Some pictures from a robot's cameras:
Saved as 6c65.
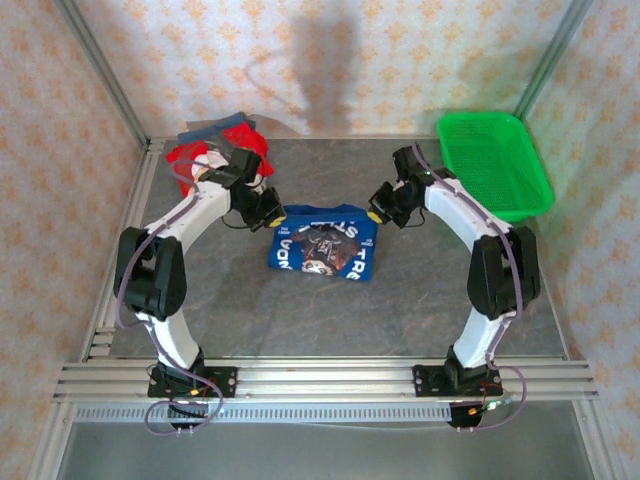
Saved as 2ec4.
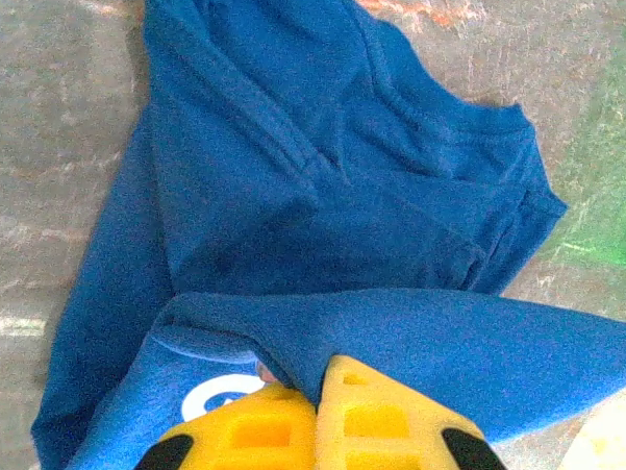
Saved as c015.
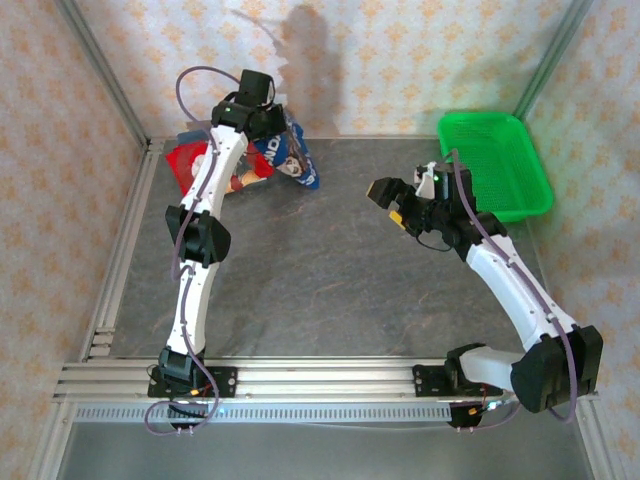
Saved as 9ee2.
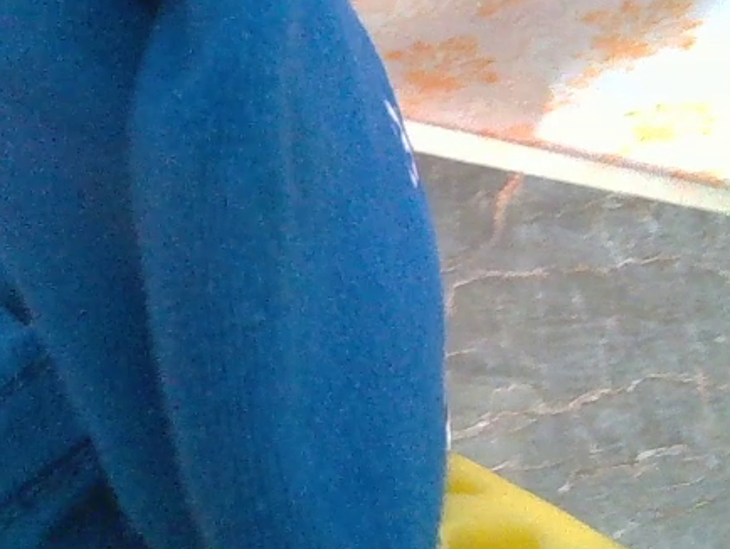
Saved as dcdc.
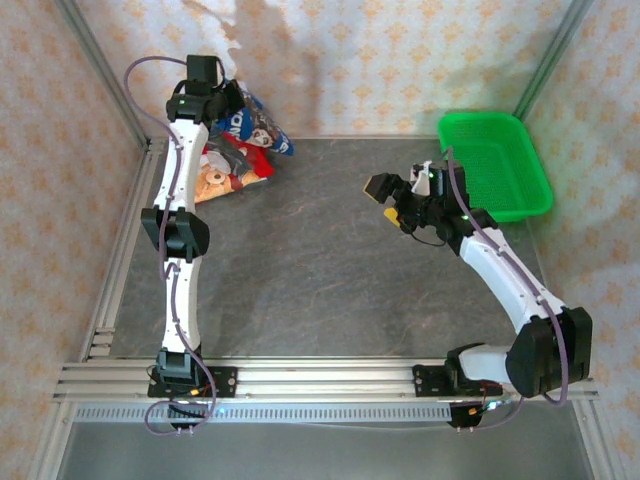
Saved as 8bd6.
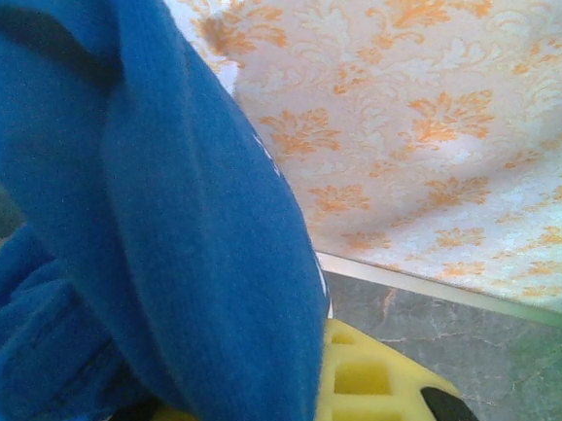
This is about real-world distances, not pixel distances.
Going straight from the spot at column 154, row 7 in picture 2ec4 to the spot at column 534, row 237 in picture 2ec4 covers 279 millimetres.
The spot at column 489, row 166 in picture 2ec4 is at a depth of 251 millimetres.
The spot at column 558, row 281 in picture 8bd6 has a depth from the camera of 464 millimetres.
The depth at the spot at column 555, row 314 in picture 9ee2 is 360 millimetres.
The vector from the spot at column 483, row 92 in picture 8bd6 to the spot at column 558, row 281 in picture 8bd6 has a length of 375 millimetres.
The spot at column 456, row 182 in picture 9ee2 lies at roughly 358 millimetres from the camera.
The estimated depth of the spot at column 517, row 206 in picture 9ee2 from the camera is 367 millimetres.
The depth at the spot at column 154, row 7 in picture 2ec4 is 132 millimetres.
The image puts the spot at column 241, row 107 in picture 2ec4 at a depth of 150 millimetres.
